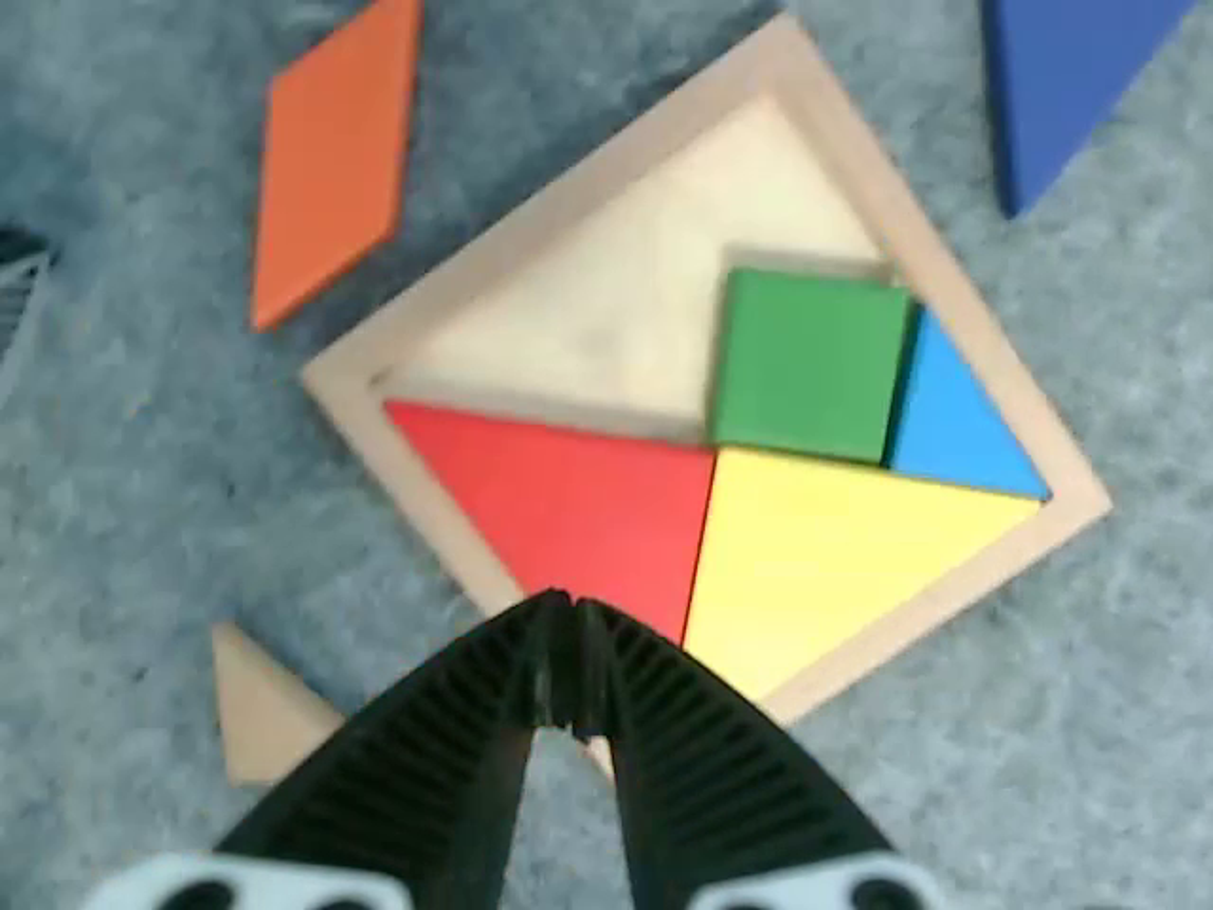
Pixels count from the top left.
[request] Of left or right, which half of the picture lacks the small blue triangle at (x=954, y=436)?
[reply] left
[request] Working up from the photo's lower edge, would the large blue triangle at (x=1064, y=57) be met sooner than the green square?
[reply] no
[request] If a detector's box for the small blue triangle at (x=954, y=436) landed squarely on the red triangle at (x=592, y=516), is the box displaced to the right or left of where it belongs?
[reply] left
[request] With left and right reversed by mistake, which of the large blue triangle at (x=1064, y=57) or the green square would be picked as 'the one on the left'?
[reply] the large blue triangle
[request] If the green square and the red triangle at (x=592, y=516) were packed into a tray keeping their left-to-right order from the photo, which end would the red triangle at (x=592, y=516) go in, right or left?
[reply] left
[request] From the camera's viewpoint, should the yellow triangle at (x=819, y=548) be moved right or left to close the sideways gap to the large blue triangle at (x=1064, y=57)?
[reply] right
